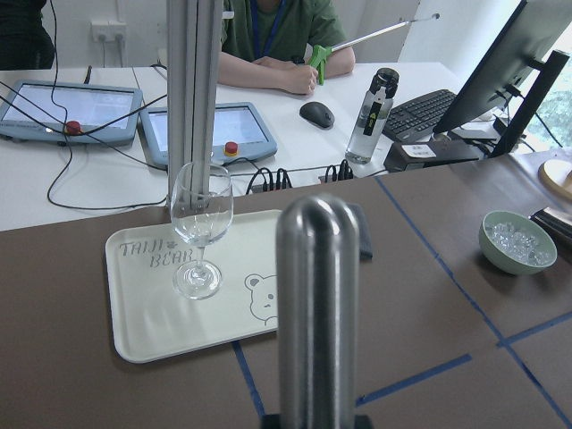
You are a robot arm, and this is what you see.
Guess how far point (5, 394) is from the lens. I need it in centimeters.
around 46.2 cm
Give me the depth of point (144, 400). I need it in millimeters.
around 484 mm
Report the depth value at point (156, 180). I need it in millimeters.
around 908 mm
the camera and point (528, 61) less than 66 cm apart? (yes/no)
no
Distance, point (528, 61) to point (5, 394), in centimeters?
around 124.5 cm
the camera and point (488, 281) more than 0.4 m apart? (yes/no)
yes
